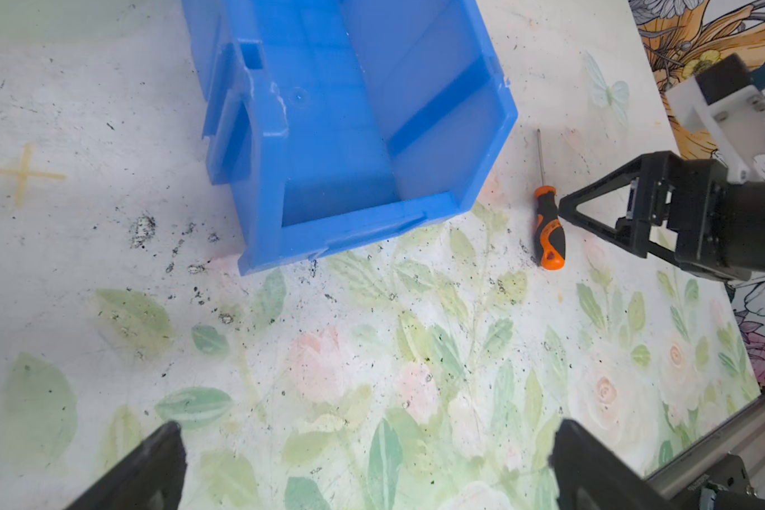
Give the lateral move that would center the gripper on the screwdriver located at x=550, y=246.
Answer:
Right: 17 centimeters
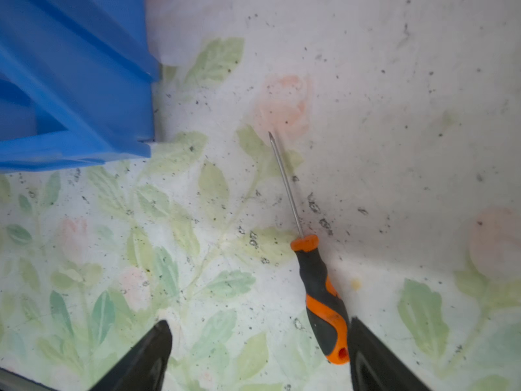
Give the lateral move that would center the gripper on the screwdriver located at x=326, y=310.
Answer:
Right: 4 centimeters
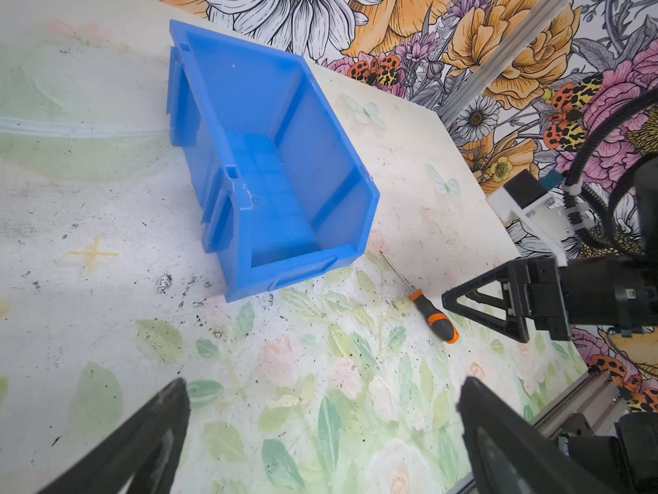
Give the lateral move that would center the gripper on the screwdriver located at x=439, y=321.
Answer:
Right: 16 centimeters
